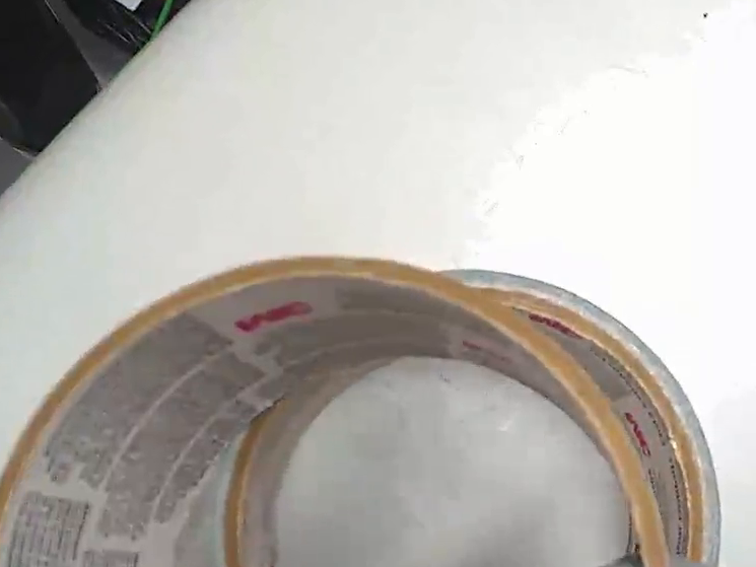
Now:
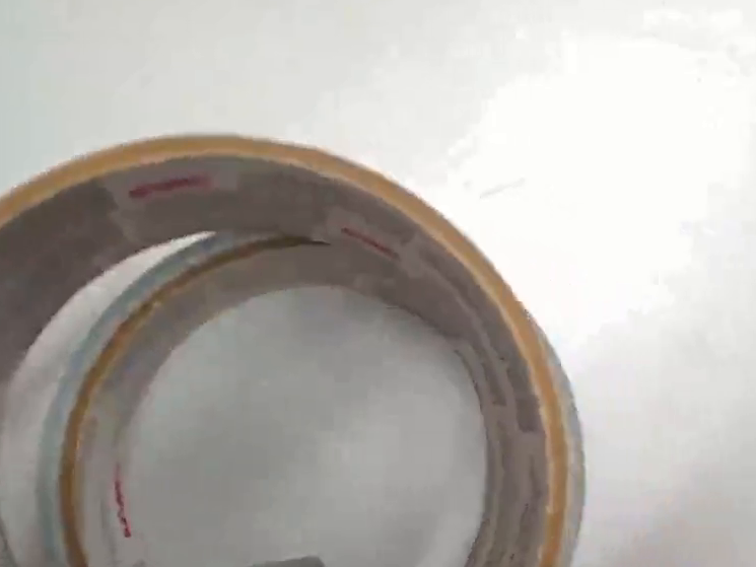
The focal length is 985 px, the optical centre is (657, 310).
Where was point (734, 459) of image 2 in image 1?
out of view
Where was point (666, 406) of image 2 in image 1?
out of view
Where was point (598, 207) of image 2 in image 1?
out of view
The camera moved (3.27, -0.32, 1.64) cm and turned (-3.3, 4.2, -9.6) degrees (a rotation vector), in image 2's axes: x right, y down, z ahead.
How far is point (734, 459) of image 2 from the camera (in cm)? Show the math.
In image 1: out of view, so can't triangulate
Depth by eye ≈ 23.7 cm
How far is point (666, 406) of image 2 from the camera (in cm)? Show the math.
In image 1: out of view, so can't triangulate
Depth by eye ≈ 23.3 cm
